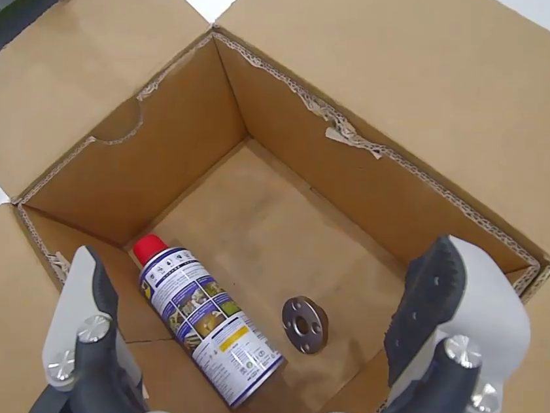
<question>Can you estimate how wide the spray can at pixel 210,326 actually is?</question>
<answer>6.4 centimetres</answer>
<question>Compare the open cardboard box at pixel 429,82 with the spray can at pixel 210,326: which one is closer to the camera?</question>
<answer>The open cardboard box</answer>
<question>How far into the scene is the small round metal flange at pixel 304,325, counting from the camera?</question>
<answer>30.5 centimetres</answer>
